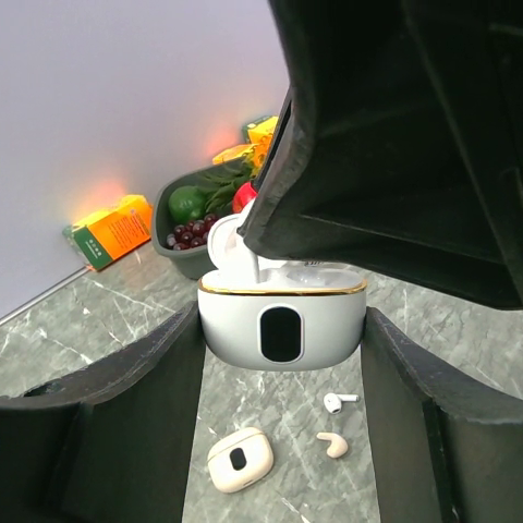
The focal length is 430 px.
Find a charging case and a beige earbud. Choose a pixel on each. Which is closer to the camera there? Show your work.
Charging case: pixel (274, 315), depth: about 12.7 cm
Beige earbud: pixel (339, 447), depth: about 35.1 cm
Compare the depths: 12.7 < 35.1
Closer to the camera: charging case
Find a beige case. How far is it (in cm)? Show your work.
Location: (239, 460)
Edges: (210, 474), (270, 445)
Span in pixels = sqrt((270 - 210)^2 + (474 - 445)^2) = 67 px
True span: about 5.3 cm
Distance from the camera = focal length * true span / span in pixels = 430 * 5.3 / 67 = 34.0 cm
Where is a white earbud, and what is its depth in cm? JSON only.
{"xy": [331, 400], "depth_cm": 39.1}
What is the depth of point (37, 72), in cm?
58.0
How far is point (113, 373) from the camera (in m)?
0.086
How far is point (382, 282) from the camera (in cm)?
51.3
